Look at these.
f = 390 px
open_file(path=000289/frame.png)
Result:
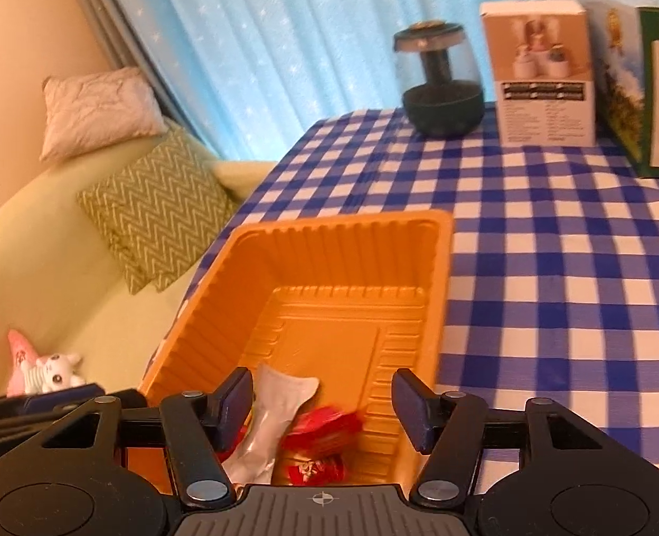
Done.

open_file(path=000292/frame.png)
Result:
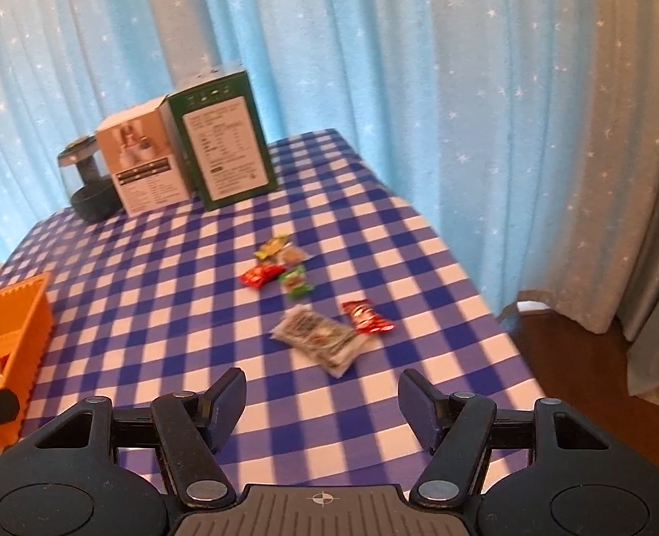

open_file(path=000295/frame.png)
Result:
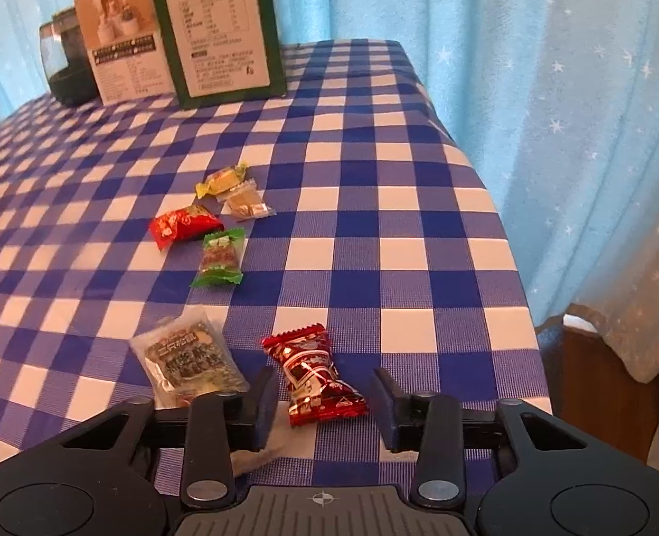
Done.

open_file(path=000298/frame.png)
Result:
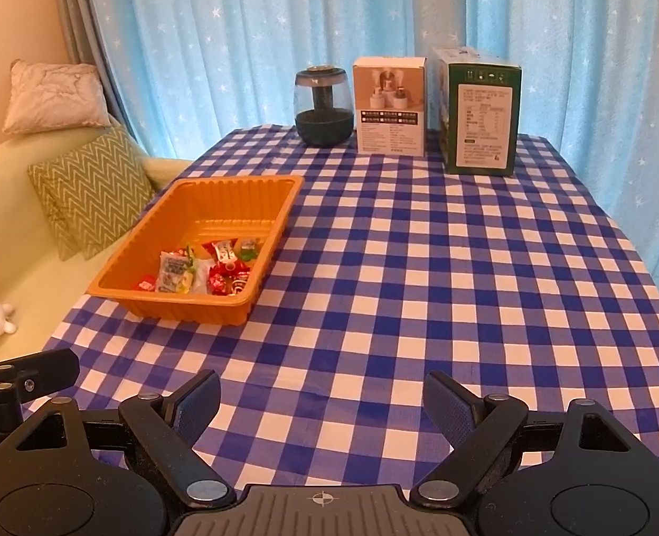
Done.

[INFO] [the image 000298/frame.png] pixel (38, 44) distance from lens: 45.4 inches
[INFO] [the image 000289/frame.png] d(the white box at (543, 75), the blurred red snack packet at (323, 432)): 18.2 inches
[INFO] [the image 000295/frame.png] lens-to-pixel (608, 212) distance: 26.7 inches
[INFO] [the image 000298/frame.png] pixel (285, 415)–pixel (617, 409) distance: 12.8 inches
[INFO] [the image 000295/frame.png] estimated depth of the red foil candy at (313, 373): 6.6 inches
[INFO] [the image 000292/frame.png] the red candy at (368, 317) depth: 14.3 inches
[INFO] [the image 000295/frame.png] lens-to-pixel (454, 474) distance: 2.3 inches
